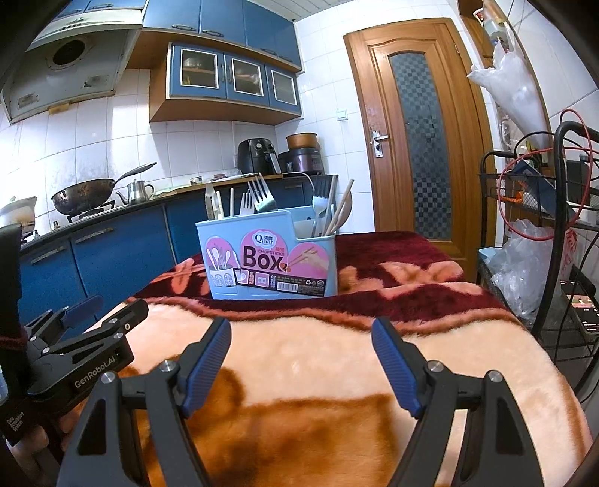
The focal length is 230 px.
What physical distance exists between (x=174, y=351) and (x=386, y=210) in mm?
1438

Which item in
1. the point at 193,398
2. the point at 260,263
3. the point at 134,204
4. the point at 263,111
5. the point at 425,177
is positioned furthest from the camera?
the point at 263,111

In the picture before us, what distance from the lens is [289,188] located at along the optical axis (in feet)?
4.120

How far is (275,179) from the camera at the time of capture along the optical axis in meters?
1.145

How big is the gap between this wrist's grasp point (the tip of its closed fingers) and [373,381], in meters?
0.076

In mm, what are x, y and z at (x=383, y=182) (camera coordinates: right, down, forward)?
(528, -496, 1337)

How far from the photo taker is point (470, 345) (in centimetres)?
14.8

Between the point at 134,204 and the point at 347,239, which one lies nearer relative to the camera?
the point at 347,239

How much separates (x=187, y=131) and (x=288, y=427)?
5.147ft

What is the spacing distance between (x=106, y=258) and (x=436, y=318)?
85.9 cm

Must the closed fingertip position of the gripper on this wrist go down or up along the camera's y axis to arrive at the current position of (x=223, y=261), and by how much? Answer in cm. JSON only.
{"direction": "up", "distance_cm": 3.4}

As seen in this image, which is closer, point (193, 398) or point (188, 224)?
point (193, 398)

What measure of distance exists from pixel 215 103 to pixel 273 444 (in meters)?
1.449

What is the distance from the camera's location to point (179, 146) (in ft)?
3.782

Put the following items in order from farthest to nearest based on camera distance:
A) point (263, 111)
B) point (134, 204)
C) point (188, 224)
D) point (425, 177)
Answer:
point (263, 111), point (425, 177), point (188, 224), point (134, 204)

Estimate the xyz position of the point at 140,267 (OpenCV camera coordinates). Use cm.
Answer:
(-56.1, 2.5, 66.7)

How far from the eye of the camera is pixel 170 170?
3.721 feet

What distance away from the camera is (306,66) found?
136.6 cm

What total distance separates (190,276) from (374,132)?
1364 mm

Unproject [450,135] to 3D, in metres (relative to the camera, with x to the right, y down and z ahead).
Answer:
(0.905, -0.755, 1.014)

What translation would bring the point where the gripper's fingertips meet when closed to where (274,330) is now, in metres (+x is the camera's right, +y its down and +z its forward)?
(-0.027, 0.035, 0.097)

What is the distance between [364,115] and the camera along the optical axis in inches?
49.14

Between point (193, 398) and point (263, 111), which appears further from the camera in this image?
point (263, 111)

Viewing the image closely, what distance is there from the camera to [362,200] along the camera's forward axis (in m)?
1.559

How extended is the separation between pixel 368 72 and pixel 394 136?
49.3 cm

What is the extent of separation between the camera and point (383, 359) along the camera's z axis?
95 millimetres

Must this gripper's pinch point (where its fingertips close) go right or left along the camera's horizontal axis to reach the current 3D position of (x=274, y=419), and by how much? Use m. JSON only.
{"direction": "left", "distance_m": 0.018}
